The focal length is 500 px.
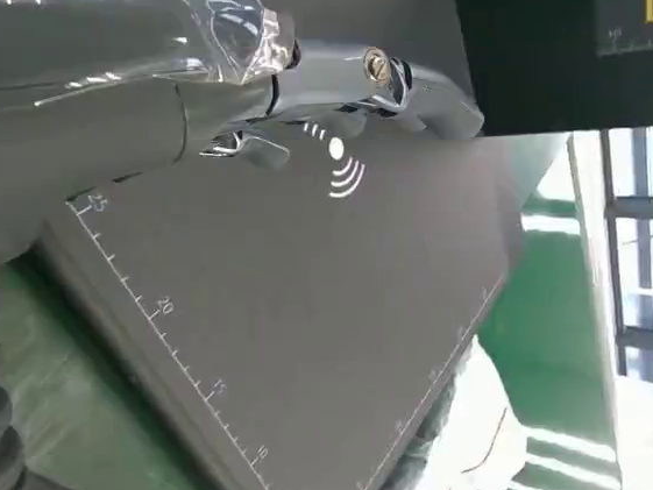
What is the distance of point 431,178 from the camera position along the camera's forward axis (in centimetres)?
34.7

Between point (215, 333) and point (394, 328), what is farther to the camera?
point (394, 328)

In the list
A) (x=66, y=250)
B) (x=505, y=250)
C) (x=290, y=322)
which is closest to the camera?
(x=66, y=250)

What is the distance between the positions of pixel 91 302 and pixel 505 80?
11.94 inches

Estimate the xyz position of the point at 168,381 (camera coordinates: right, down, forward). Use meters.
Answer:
(-0.065, 0.056, 0.210)

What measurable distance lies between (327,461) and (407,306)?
0.11 m

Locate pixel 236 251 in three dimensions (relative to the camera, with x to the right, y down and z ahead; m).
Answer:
(-0.040, 0.003, 0.233)

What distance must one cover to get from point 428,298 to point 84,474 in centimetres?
23.1

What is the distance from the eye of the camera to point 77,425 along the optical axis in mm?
219

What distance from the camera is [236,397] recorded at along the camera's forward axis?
0.769ft

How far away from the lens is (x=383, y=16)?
0.976ft

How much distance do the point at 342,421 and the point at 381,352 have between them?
0.166ft

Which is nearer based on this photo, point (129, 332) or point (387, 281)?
point (129, 332)

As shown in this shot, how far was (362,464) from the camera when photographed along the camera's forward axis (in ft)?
1.00

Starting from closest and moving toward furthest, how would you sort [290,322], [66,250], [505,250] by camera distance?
[66,250], [290,322], [505,250]

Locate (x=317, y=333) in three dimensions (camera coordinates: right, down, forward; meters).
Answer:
(-0.005, 0.048, 0.273)

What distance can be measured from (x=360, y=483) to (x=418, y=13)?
0.981 ft

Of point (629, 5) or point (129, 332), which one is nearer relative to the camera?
point (129, 332)

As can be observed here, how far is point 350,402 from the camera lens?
29.5 cm

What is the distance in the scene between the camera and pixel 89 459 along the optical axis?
8.81 inches

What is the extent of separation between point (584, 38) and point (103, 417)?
0.34 meters

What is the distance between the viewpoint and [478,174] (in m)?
0.40

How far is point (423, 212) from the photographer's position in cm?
34.3
